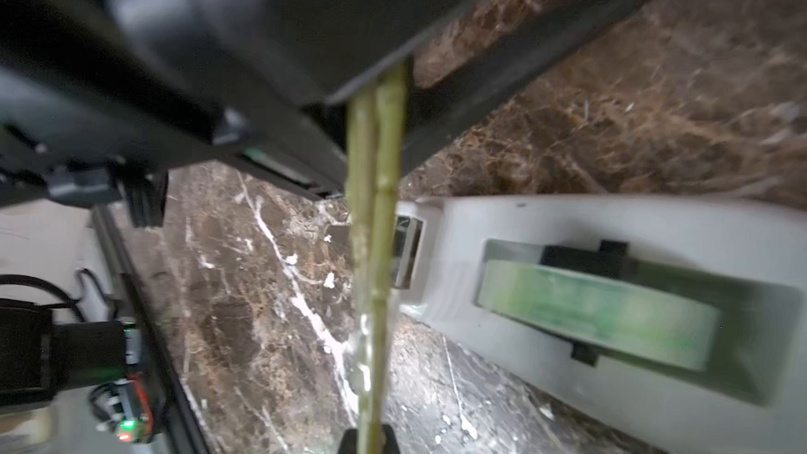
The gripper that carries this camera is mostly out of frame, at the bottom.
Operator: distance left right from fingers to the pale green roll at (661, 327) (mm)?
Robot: Right: 65 mm.
